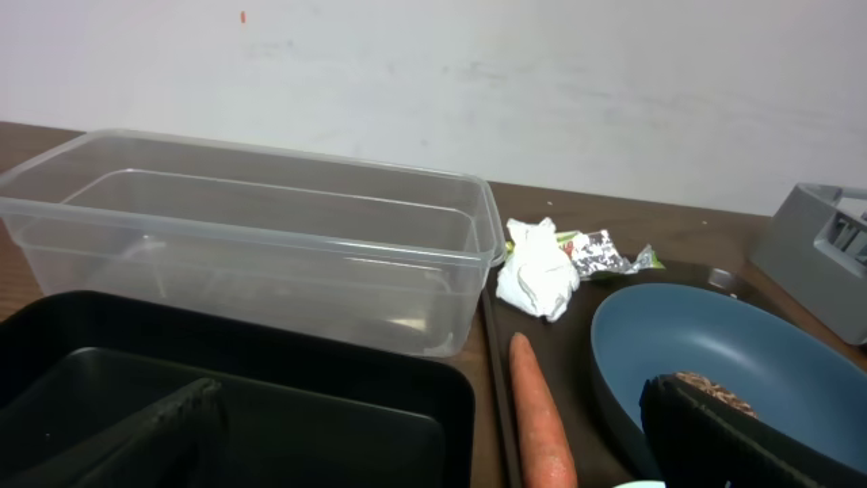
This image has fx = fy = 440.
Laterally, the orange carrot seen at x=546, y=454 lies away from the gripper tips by 6.1 centimetres right.
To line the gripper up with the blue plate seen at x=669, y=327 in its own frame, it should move 19.2 centimetres right and 14.8 centimetres down.
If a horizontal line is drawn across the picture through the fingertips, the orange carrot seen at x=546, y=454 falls below it.
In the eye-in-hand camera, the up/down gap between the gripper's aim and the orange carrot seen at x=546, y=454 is 13.7 centimetres down.
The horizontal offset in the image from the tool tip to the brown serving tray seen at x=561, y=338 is 10.3 centimetres right.
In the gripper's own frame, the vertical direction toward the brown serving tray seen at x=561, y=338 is down.
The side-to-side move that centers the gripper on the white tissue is 8.8 centimetres right.
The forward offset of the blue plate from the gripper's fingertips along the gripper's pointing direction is 22.3 centimetres.
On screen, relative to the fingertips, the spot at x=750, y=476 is lower.
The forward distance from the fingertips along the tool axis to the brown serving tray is 22.1 centimetres.
